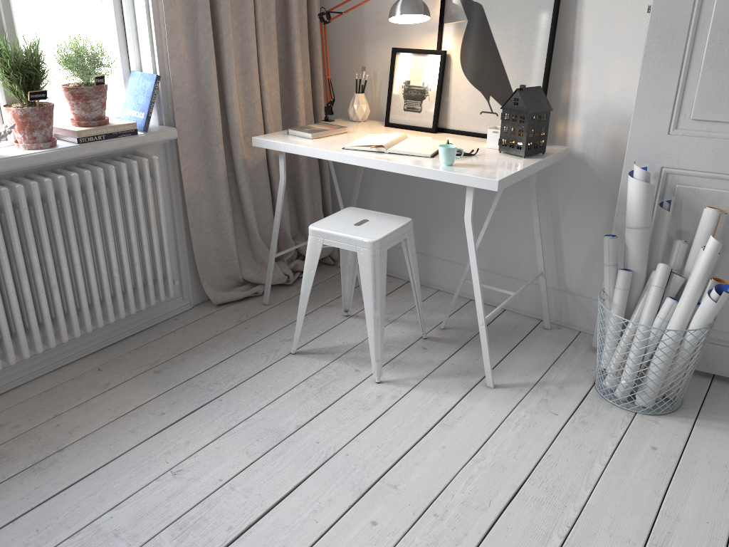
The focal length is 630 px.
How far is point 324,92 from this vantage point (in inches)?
123

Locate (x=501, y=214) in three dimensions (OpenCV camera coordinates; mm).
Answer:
(601, -251, 2770)

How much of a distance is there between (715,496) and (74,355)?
2.24 meters

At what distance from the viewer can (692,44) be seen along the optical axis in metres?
2.03

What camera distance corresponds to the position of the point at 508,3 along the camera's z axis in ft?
7.93

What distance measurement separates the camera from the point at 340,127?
2.65 m

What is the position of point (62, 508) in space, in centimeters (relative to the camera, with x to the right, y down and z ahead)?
(-83, 65, 173)

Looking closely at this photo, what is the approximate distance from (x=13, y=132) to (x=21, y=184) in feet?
0.70

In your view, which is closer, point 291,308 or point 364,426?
point 364,426

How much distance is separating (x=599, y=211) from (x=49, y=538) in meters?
2.17

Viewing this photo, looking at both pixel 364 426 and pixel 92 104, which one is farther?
pixel 92 104

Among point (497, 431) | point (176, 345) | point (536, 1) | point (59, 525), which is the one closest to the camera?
point (59, 525)

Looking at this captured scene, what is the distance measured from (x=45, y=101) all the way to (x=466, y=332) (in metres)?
1.85

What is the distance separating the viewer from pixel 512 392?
2.27m

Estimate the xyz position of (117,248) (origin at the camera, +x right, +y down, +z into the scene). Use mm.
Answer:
(-943, -88, 2413)

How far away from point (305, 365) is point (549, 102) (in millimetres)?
1408

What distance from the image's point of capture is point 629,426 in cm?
210

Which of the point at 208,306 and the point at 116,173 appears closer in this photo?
the point at 116,173

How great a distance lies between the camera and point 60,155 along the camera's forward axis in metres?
2.14

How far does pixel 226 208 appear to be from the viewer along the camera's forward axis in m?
2.74

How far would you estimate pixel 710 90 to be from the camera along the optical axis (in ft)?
6.72

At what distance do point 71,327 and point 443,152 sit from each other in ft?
4.84

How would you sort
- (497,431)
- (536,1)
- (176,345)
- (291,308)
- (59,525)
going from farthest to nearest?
1. (291,308)
2. (176,345)
3. (536,1)
4. (497,431)
5. (59,525)
